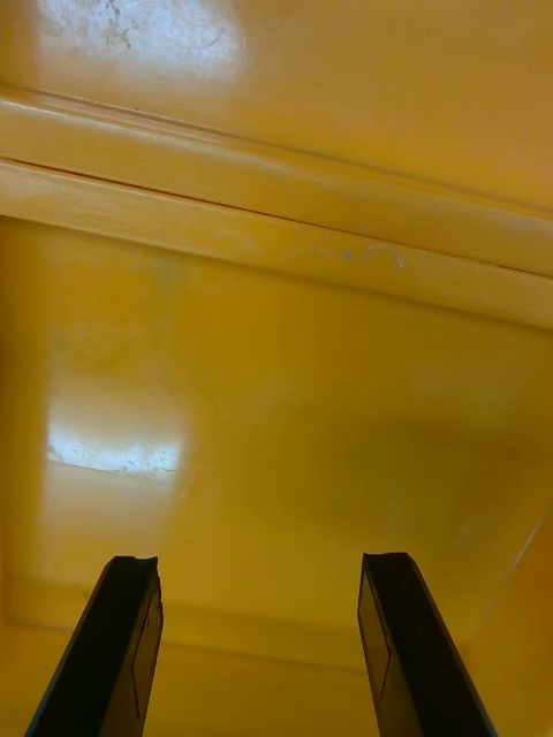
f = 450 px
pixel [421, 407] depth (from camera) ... 22cm
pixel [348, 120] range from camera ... 17cm
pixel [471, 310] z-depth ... 14cm
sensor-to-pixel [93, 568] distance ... 27cm
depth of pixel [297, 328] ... 21cm
